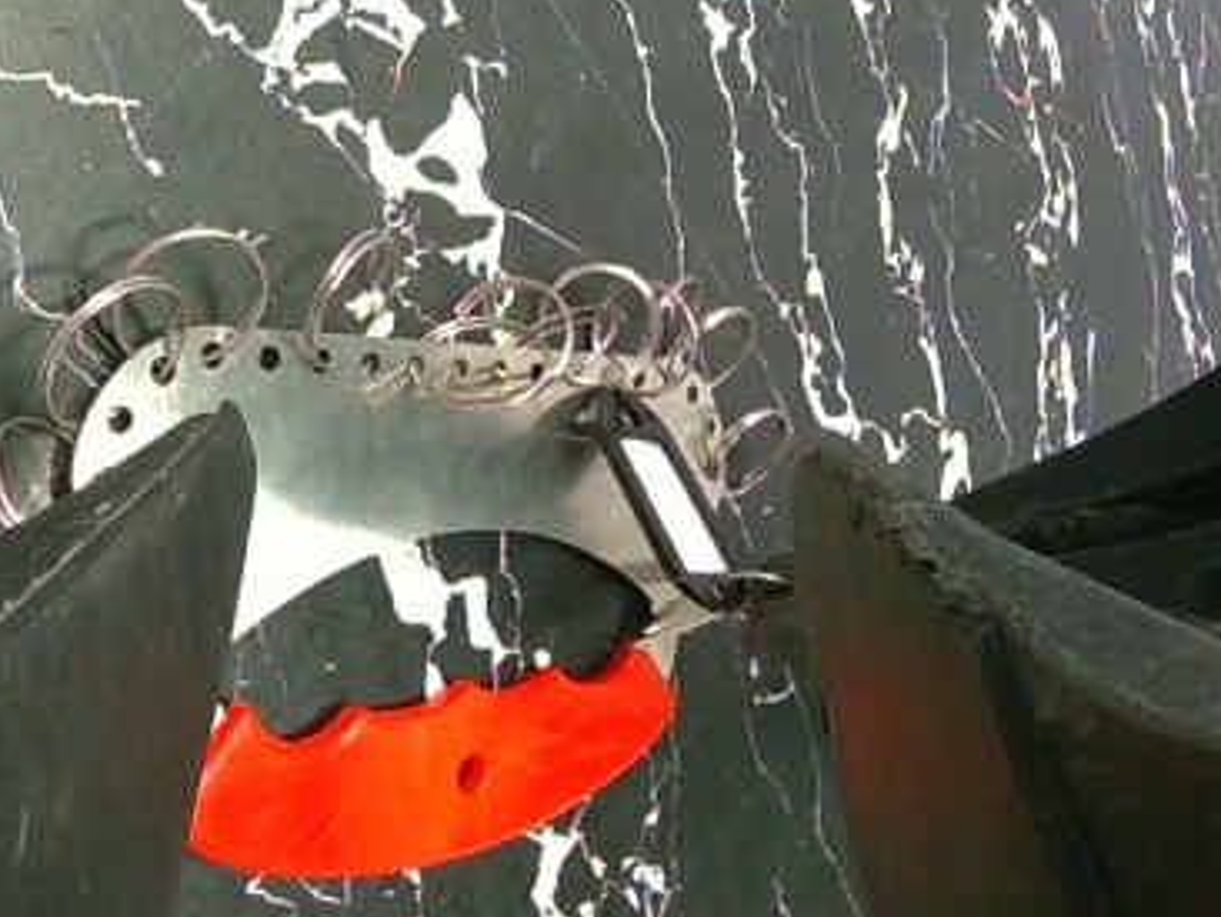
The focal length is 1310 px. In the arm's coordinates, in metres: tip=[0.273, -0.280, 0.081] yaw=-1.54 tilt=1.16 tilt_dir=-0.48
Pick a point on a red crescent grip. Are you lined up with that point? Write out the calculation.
Red crescent grip: pixel (425, 781)
Going straight down, the gripper lands at: (188, 434)
Offset right in the picture ≈ 0.045 m
Offset up in the picture ≈ -0.059 m
Picture right, in the arm's axes = (cos(yaw), sin(yaw)) = (cos(-1.54), sin(-1.54)) = (0.031, -1.000)
Picture up, in the arm's axes = (-sin(yaw), cos(yaw)) = (1.000, 0.031)
Move = offset right × picture right + offset up × picture up = 0.045 × (0.031, -1.000) + (-0.059) × (1.000, 0.031) = (-0.058, -0.047) m
New position = tip + move = (0.273, -0.280) + (-0.058, -0.047) = (0.215, -0.327) m
Length of the move = √((-0.058)² + (-0.047)²) = 0.075 m
Lined up (within 0.02 m)? 0.075 ≥ 0.02, so no
